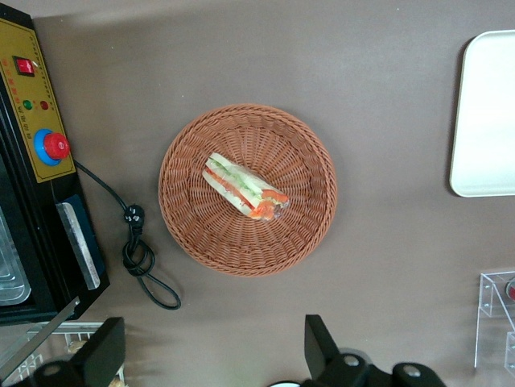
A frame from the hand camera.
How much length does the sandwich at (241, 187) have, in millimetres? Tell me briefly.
Lengthwise, the sandwich at (241, 187) comes in at around 151 mm.
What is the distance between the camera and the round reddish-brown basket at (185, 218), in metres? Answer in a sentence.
The round reddish-brown basket at (185, 218) is at a depth of 0.549 m.
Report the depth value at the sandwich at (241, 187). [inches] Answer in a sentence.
The camera sees the sandwich at (241, 187) at a depth of 18.6 in.
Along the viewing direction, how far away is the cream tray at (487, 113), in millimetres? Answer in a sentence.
From where the picture was taken, the cream tray at (487, 113) is about 517 mm away.
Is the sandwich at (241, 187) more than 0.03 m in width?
yes
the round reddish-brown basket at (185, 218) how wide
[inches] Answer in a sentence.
From the image, the width of the round reddish-brown basket at (185, 218) is estimated at 11.5 in.
